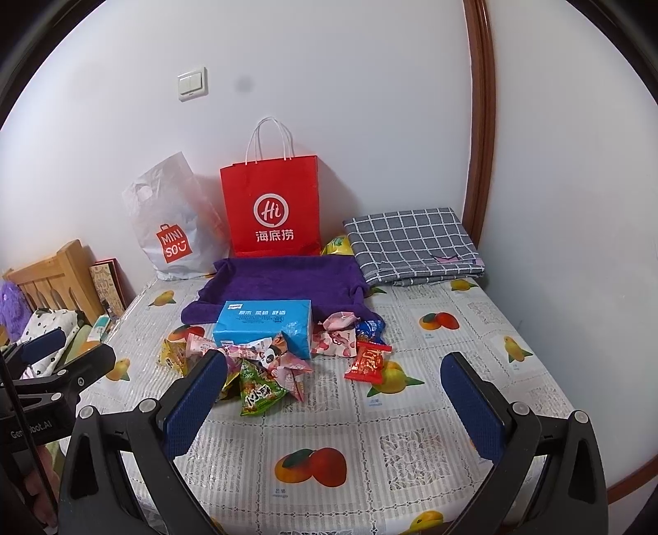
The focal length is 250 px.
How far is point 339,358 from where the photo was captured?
38.7 centimetres

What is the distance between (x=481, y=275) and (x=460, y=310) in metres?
0.203

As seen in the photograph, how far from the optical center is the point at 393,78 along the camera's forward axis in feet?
1.627

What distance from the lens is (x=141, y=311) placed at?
0.481 metres

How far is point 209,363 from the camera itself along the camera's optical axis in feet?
0.299

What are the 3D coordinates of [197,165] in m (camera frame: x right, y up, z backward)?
(-0.379, 0.318, -0.577)

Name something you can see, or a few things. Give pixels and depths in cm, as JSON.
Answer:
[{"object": "blue tissue pack", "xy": [265, 323], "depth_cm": 37.3}, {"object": "red paper bag", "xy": [272, 210], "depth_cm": 56.8}, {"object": "fruit-print tablecloth", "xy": [411, 432], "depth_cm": 26.8}, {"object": "purple cloth tray", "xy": [288, 280], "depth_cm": 58.5}, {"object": "white plastic bag", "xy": [173, 222], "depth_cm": 51.4}, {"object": "small red packet", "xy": [368, 364], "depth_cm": 35.1}]

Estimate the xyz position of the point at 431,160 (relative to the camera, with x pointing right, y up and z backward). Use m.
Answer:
(0.275, 0.340, -0.627)

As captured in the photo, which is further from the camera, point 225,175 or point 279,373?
point 225,175

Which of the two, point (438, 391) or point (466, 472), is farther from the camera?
point (438, 391)

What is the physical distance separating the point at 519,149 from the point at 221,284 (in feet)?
2.658

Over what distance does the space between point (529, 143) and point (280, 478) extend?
789 millimetres

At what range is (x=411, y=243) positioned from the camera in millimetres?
639

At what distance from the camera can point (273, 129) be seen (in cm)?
55.4

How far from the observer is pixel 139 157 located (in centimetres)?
52.9

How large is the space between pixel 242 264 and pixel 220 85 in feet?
1.623

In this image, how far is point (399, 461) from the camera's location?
9.29 inches

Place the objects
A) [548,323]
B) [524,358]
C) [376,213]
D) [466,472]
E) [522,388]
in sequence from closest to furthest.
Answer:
[466,472] → [522,388] → [524,358] → [548,323] → [376,213]
